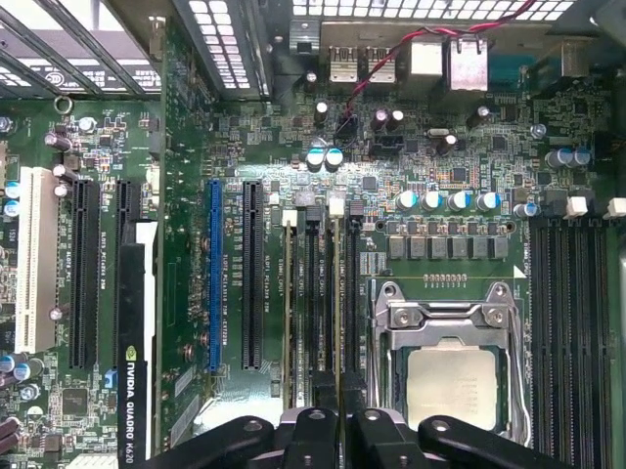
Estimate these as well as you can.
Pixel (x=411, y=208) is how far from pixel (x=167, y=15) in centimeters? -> 13.3
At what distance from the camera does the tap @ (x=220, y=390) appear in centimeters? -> not in this picture
